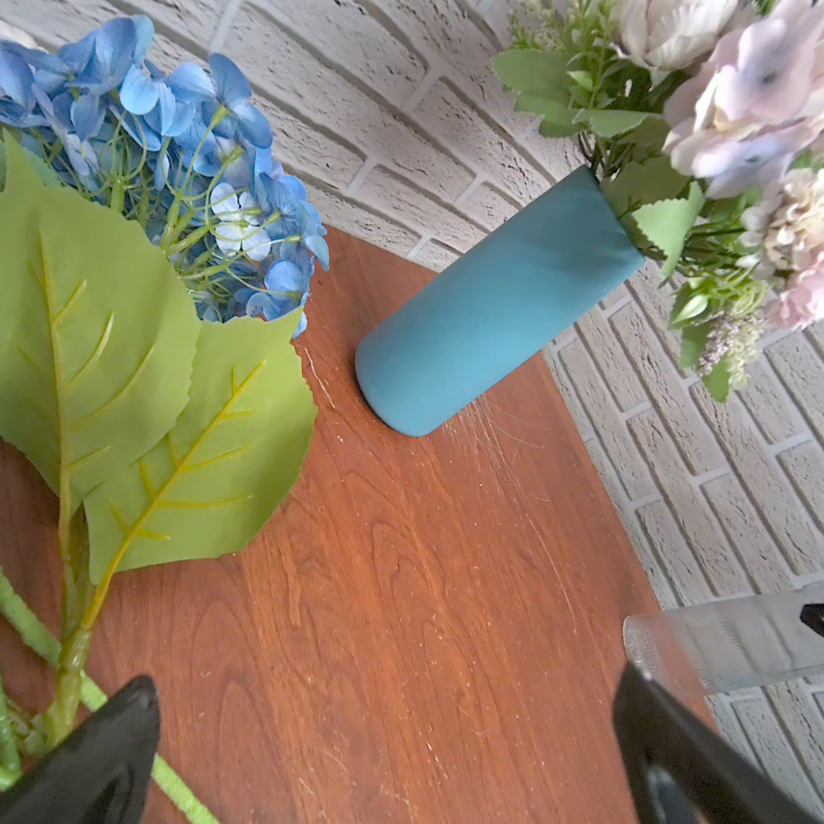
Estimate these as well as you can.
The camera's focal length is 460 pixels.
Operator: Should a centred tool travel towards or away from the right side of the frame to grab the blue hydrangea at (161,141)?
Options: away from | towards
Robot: away from
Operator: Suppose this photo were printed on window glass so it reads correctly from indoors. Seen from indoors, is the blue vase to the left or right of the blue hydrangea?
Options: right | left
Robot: right
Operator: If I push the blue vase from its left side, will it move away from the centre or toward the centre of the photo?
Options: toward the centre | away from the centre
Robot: away from the centre
